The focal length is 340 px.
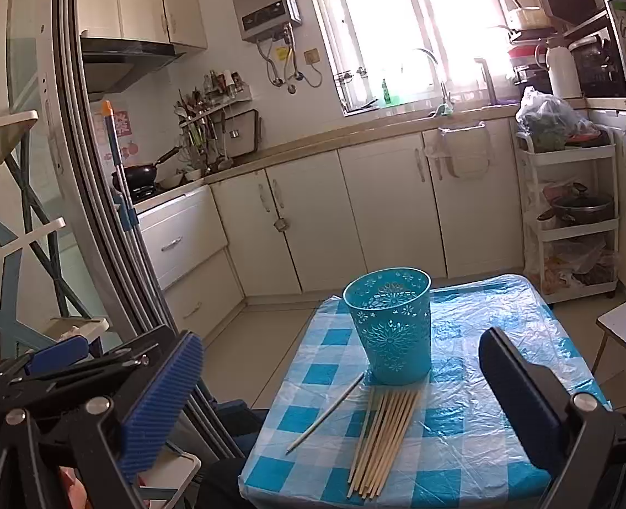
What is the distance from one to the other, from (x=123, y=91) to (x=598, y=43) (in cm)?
257.5

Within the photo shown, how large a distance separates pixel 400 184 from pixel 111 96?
177.3 centimetres

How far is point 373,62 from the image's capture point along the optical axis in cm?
170.1

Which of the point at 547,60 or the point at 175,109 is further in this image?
the point at 175,109

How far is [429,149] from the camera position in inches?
48.97

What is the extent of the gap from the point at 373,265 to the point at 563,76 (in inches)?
48.03

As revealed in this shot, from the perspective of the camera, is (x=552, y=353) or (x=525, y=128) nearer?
(x=552, y=353)

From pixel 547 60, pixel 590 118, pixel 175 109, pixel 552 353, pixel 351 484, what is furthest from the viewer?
pixel 175 109

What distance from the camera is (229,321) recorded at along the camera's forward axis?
1773mm

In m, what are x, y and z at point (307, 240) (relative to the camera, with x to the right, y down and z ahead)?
(-0.027, -0.068, 1.622)

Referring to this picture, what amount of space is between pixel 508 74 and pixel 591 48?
560 millimetres

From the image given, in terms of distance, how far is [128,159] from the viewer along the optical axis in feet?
5.925

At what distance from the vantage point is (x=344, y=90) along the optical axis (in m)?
1.805

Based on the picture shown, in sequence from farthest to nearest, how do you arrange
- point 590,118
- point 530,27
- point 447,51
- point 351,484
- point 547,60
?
1. point 447,51
2. point 530,27
3. point 547,60
4. point 590,118
5. point 351,484

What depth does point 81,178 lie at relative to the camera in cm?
47.3

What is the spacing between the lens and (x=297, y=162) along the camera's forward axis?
1.483 m

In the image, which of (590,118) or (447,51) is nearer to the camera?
(590,118)

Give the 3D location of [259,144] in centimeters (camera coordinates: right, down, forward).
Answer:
(-34.0, -67.7, 201.6)

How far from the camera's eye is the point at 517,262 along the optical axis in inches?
51.15

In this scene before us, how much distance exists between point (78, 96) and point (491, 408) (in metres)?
0.830

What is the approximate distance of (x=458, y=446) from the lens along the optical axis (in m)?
0.349

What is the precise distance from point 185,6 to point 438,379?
7.885 ft

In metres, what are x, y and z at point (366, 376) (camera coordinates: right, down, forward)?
(0.088, 0.208, 0.546)
